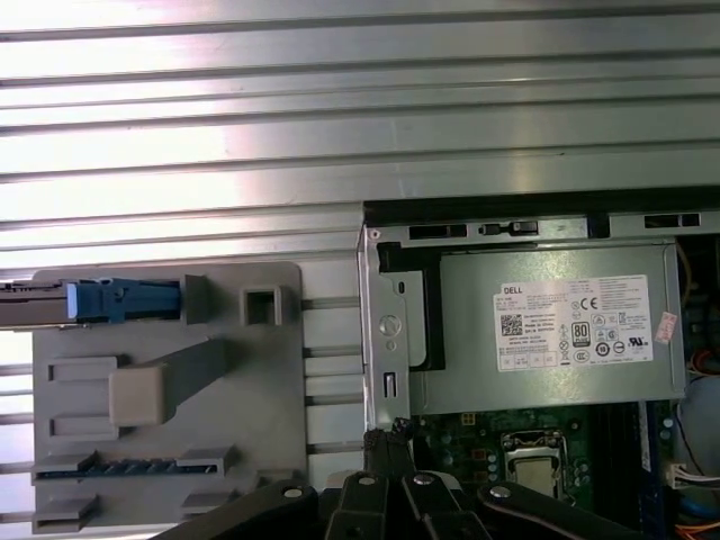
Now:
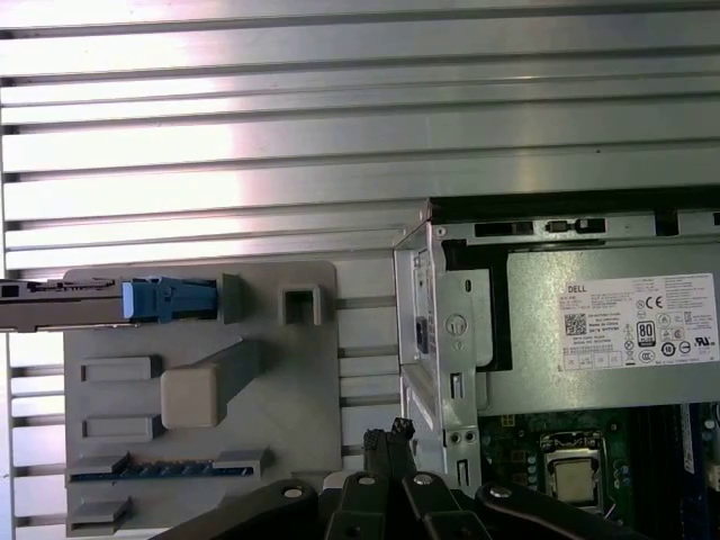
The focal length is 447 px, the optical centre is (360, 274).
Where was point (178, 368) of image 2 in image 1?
[128, 367]
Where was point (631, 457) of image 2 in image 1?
[591, 455]
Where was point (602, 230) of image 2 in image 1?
[535, 232]
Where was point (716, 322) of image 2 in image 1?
[649, 322]
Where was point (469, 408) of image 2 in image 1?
[402, 407]
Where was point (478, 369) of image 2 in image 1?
[412, 369]
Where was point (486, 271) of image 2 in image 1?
[419, 273]
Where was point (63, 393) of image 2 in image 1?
[32, 392]
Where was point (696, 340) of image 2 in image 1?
[630, 340]
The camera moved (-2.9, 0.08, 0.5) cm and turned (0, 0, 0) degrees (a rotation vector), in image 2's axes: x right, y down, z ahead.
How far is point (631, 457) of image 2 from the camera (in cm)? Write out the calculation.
Same point in image 1: (591, 455)
Lens distortion: small
Without the rotation = (591, 455) rotated by (0, 0, 0) degrees = (591, 455)
Shift in x = 591 - 631 = -40 px
Pixels from centre = 591 - 360 = 231 px
Depth = (focal length * move right - pixels from centre * move ahead) / shift = (447 * (-2.9) - 231 * 0.5) / (-40) = (-1296.3 - 115.5) / (-40) = -1411.8 / (-40) = 35.3 cm
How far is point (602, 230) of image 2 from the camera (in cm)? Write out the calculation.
Same point in image 1: (535, 232)
Lens distortion: small
Without the rotation = (535, 232) rotated by (0, 0, 0) degrees = (535, 232)
Shift in x = 535 - 602 = -67 px
Pixels from centre = 535 - 360 = 175 px
Depth = (focal length * move right - pixels from centre * move ahead) / shift = (447 * (-2.9) - 175 * 0.5) / (-67) = (-1296.3 - 87.5) / (-67) = -1383.8 / (-67) = 20.7 cm
